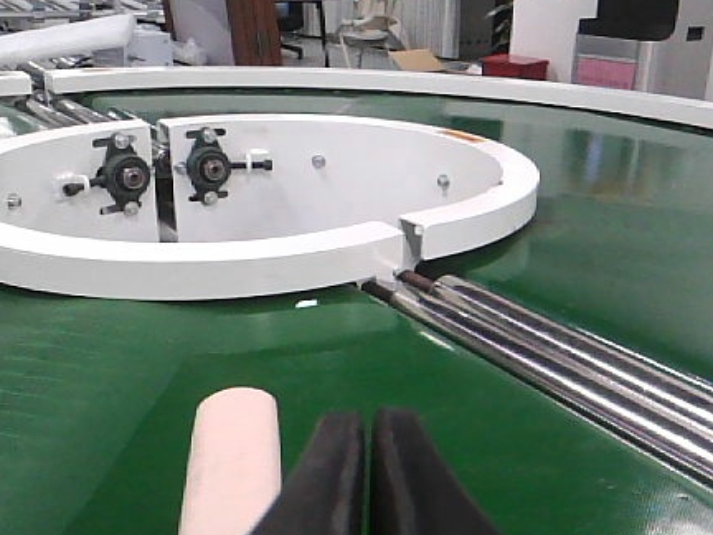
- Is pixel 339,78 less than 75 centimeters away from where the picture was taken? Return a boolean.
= False
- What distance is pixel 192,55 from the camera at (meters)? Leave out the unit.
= 2.222
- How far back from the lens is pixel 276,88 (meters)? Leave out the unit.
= 1.699
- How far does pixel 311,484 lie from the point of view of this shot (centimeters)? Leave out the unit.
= 9.4
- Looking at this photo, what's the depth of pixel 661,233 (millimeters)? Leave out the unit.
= 825
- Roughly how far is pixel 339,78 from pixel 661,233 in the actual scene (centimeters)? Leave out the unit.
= 101.5
